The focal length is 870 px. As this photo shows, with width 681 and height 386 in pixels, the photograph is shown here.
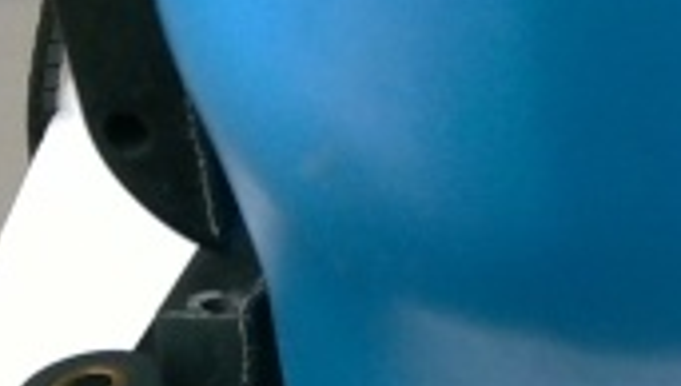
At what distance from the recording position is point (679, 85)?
0.126 feet

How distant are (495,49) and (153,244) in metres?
0.262

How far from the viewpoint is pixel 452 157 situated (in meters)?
0.042

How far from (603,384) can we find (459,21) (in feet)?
0.073

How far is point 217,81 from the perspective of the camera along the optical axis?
4.9 centimetres

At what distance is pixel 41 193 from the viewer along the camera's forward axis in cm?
31.2

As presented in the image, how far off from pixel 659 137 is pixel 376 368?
0.024 metres

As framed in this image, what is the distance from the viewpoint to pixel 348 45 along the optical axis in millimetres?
43

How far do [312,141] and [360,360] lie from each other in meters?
0.017

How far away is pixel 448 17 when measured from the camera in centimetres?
4.0

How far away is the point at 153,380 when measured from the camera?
3.03 inches

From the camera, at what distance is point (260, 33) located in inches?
1.80

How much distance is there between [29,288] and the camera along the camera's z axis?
0.283m

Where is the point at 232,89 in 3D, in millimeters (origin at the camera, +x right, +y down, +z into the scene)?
(-6, -6, 48)

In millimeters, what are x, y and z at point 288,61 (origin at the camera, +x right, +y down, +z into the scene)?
(-2, -7, 45)

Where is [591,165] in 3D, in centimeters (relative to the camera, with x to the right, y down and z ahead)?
(1.2, -0.1, 4.1)
